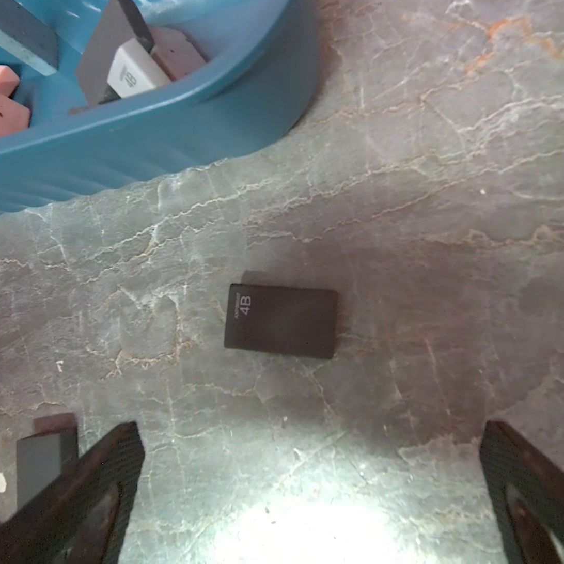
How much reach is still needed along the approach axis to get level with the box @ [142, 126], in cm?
In the pointing direction, the distance still to close between the jaws and the box @ [142, 126] is 5.1 centimetres.

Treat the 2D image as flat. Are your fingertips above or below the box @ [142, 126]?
In the 2D image, the fingertips are below the box @ [142, 126].

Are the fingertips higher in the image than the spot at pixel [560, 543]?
Yes.

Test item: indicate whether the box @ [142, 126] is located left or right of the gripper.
Relative to the end effector, the box @ [142, 126] falls on the left.

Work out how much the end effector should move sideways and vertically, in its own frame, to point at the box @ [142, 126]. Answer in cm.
To line the gripper up with the box @ [142, 126] in its own frame, it should move 5.4 centimetres to the left and 7.1 centimetres up.

